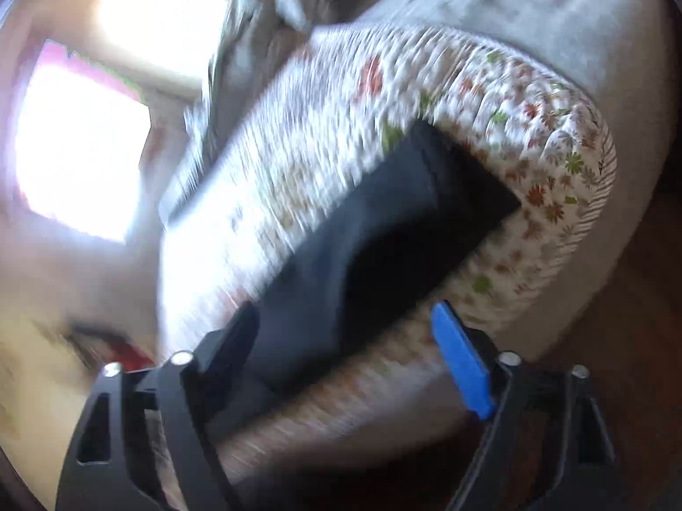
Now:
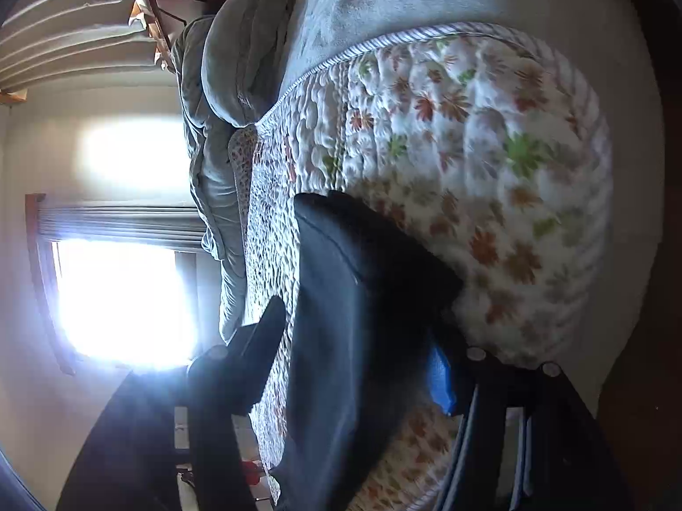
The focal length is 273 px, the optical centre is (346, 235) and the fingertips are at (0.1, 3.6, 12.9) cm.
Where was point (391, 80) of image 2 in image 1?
[513, 80]
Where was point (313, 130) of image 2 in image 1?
[419, 69]
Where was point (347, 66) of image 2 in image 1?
[474, 46]
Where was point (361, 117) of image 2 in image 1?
[473, 84]
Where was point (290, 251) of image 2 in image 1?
[337, 148]
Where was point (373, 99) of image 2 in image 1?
[492, 82]
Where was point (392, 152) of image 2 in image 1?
[493, 119]
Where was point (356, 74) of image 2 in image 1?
[482, 57]
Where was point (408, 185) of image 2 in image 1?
[498, 143]
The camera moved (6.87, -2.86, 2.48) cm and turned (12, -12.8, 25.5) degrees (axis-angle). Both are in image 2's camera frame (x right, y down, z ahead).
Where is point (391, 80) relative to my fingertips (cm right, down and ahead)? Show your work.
In image 1: (513, 80)
Lens distortion: too large to triangulate
Depth ≈ 14.1 cm
Right of the camera ≈ 2.6 cm
Down from the camera ≈ -9.2 cm
From the fingertips = (right, down, depth) - fingertips = (2.6, -9.2, 14.1) - (0.1, 3.6, 12.9) = (2.5, -12.8, 1.2) cm
Between the fingers? no
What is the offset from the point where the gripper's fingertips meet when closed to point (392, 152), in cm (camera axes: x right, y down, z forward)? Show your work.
In image 1: (493, 119)
Lens distortion: too large to triangulate
Depth ≈ 14.6 cm
Right of the camera ≈ 2.6 cm
Down from the camera ≈ -4.7 cm
From the fingertips = (right, down, depth) - fingertips = (2.6, -4.7, 14.6) - (0.1, 3.6, 12.9) = (2.5, -8.3, 1.7) cm
Between the fingers? no
